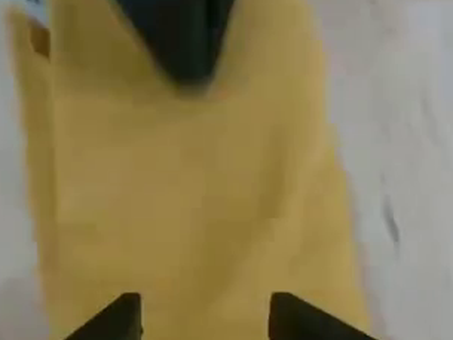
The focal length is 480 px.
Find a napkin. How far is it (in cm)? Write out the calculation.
Location: (186, 211)
Edges: (37, 244), (348, 200)
Size in the image = √((348 − 37)² + (244 − 200)²) = 314 px
True size ≈ 12.3 cm
Distance = focal length × true size / size in the image = 480 × 12.3 / 314 = 18.8 cm
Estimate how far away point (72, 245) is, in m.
0.184
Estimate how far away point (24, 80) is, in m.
0.189
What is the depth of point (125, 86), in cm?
18.9
